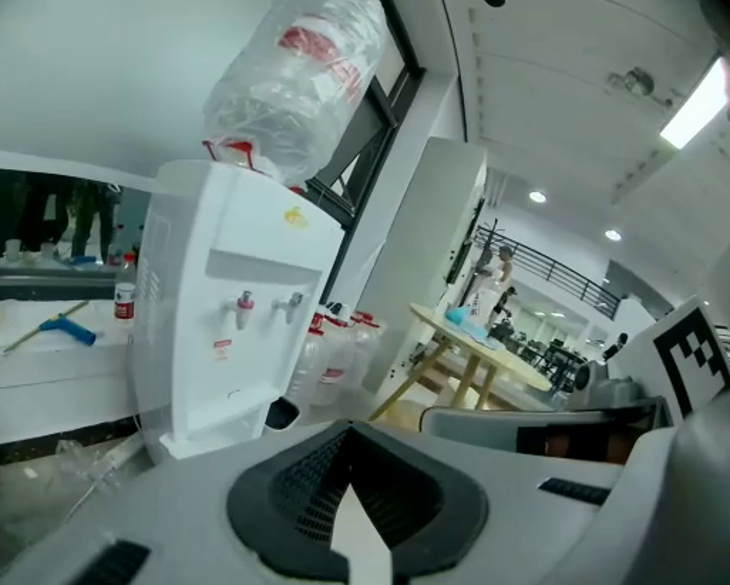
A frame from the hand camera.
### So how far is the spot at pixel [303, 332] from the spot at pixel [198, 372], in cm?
I'd say 23.9 cm.

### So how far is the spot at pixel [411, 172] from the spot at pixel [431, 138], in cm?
I'd say 32.8 cm.

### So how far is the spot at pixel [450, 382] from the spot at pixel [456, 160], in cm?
I'd say 144.4 cm.

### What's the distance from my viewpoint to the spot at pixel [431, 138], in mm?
I'd estimate 1411 mm.

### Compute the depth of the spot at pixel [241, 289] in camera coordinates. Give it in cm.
Close to 31.5 cm.

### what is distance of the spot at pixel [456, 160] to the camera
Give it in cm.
Roughly 133.6 cm.

